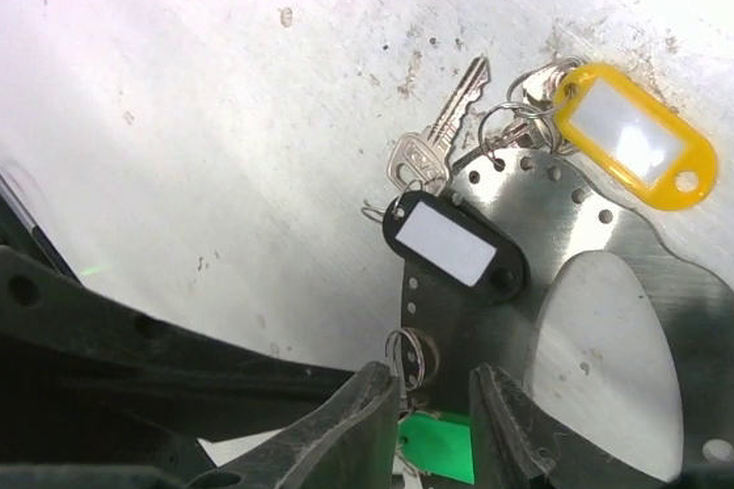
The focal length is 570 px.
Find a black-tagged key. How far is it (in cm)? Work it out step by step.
Position in the image: (441, 240)
Edge pixels: (389, 209), (524, 285)
Size in the image = sqrt((524 - 389)^2 + (285 - 209)^2) = 155 px
Real size: about 4.9 cm
Distance from the camera = focal length * real size / size in the image = 570 * 4.9 / 155 = 18.0 cm
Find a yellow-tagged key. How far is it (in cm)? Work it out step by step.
Position in the image: (645, 146)
Edge pixels: (563, 81), (707, 195)
Size in the image = sqrt((707 - 563)^2 + (195 - 81)^2) = 184 px
Real size: about 5.0 cm
Distance from the camera = focal length * real size / size in the image = 570 * 5.0 / 184 = 15.5 cm
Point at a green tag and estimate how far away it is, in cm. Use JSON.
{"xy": [433, 438], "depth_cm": 21.4}
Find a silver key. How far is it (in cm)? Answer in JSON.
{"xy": [421, 150], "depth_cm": 19.3}
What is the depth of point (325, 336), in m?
0.246
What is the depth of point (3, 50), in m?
0.343
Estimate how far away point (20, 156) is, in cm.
36.9
